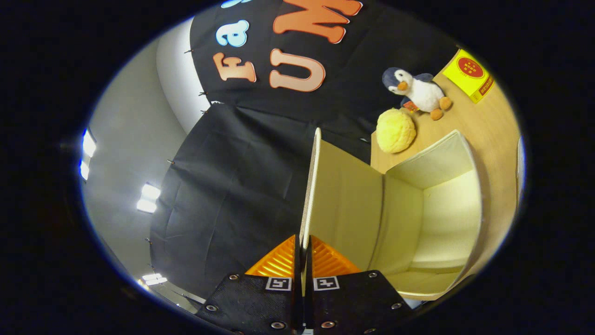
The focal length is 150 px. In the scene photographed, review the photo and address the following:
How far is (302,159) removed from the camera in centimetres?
102.0

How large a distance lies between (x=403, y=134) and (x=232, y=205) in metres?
0.948

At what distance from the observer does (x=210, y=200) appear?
2.723ft

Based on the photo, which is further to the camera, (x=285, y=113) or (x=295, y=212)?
(x=285, y=113)

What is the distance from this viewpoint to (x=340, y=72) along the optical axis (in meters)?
0.571

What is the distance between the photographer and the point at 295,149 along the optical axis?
1042 mm

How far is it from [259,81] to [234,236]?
3.657 feet

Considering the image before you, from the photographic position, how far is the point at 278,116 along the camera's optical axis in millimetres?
1075

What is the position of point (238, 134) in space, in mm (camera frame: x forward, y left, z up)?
(1021, 475, 333)

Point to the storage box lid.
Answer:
[312, 186]

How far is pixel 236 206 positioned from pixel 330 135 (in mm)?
821

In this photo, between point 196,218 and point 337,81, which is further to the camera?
point 196,218

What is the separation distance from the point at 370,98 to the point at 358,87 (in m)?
0.101

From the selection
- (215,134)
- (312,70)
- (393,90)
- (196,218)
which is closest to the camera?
(393,90)

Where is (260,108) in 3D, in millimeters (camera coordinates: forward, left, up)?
(1070, 333, 592)

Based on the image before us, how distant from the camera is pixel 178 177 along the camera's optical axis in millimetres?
836

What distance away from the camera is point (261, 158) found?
0.980 meters

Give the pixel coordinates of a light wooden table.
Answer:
(492,125)

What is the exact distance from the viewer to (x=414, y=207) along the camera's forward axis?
0.270 m
